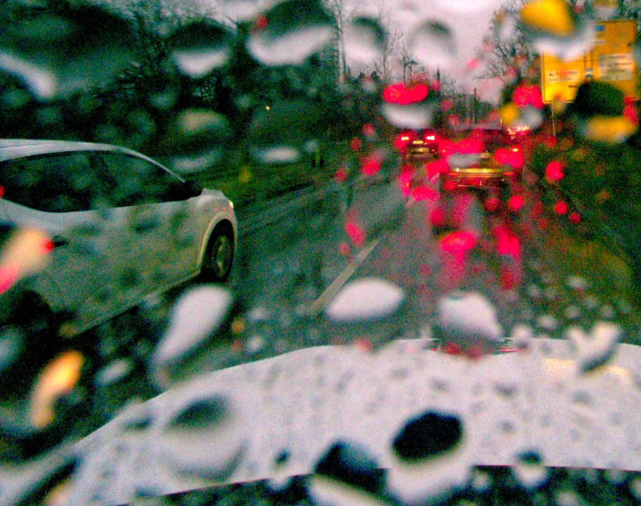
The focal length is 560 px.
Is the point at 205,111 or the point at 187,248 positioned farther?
the point at 205,111

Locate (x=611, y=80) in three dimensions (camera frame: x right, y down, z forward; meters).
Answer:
(10.33, -5.86, 17.69)

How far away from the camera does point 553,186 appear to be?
34.8ft

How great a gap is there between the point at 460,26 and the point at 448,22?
0.45m

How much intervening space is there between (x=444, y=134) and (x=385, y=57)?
76.4ft

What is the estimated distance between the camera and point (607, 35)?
57.0 feet

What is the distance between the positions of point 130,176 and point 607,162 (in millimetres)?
16025

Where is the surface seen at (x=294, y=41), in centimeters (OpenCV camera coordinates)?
(-213, -1644, 4389)

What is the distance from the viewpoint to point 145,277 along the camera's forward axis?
16.0 feet

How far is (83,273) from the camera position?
4190 mm

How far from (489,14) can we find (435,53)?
2500 millimetres

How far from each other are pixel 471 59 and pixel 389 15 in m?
5.75

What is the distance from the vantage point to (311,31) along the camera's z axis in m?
19.0

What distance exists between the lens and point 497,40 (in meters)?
18.8

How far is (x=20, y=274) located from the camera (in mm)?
3713

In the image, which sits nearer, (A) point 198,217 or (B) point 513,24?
(A) point 198,217

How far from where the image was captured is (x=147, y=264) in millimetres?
4906

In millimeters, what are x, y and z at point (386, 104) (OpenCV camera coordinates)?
(3922, -8789, 33293)

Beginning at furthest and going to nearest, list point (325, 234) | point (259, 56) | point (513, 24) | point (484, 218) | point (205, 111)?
point (205, 111) → point (259, 56) → point (513, 24) → point (484, 218) → point (325, 234)

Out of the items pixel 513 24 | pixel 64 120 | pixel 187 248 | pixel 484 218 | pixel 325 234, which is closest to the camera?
pixel 187 248

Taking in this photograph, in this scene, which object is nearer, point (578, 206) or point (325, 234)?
point (325, 234)

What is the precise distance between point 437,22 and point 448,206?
429 inches

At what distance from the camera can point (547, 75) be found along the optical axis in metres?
18.6
